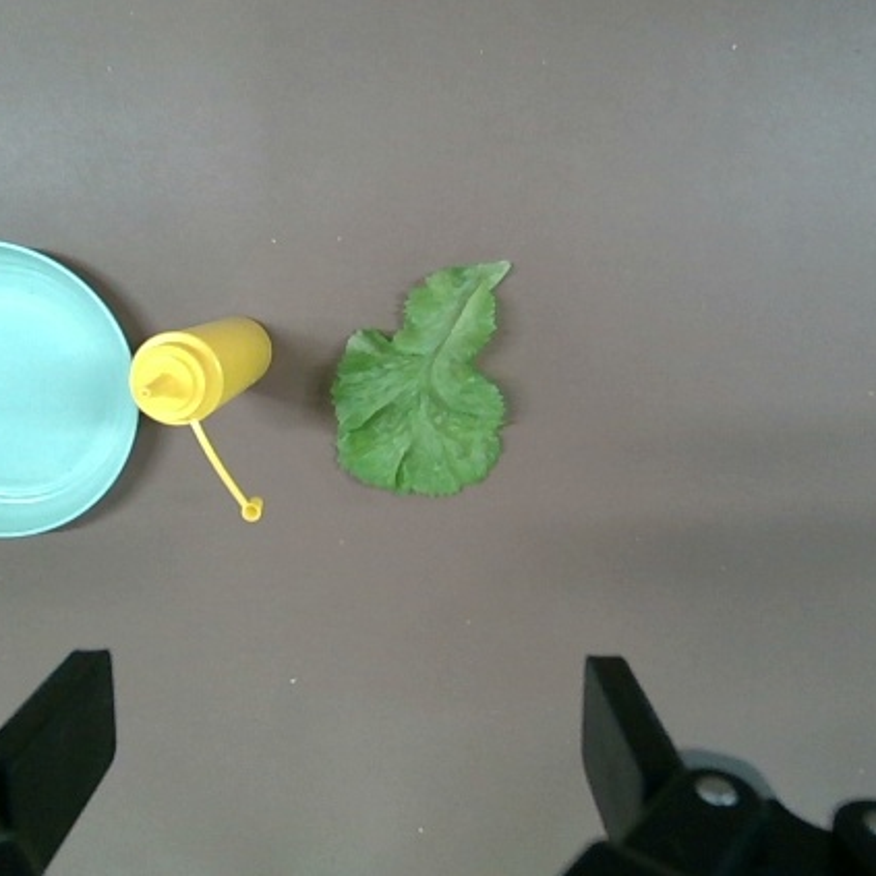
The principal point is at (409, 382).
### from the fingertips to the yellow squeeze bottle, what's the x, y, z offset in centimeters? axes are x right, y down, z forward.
[-9.4, -6.6, 22.6]

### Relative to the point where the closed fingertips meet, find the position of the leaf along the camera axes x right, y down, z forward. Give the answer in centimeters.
[1.8, -3.8, 37.3]

